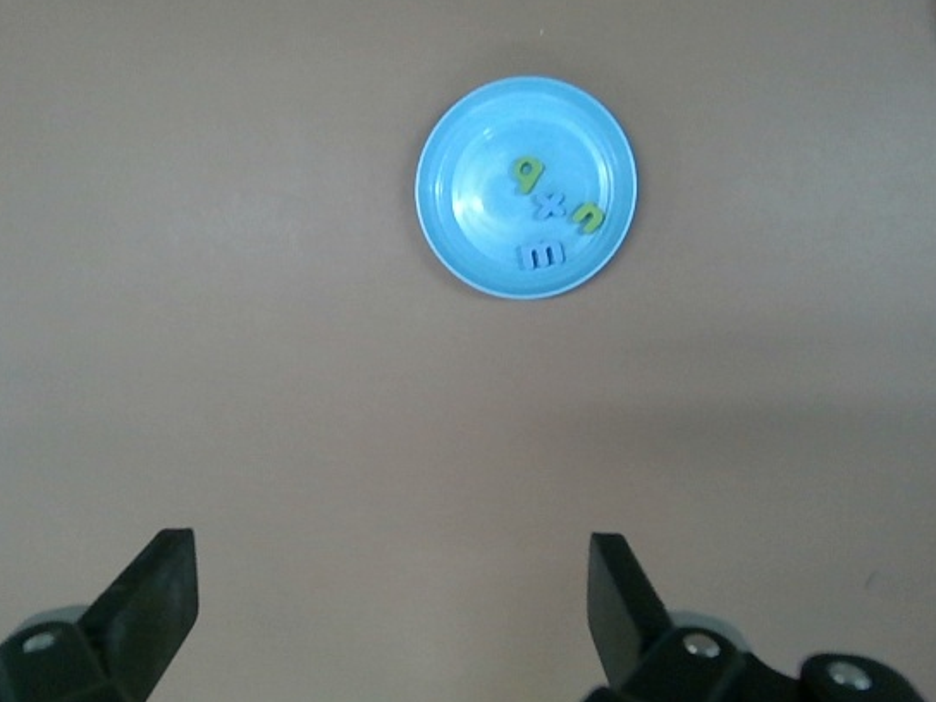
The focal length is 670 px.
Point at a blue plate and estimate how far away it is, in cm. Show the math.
Position in the image: (474, 224)
Edges: (415, 188), (637, 188)
Apparent size = 637 - 415 = 222 px
Real size ≈ 20.1 cm
Distance from the camera = focal length · real size / apparent size = 670 · 20.1 / 222 = 60.7 cm
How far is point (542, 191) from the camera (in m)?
0.62
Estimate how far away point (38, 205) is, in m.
0.68
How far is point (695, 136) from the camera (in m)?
0.61
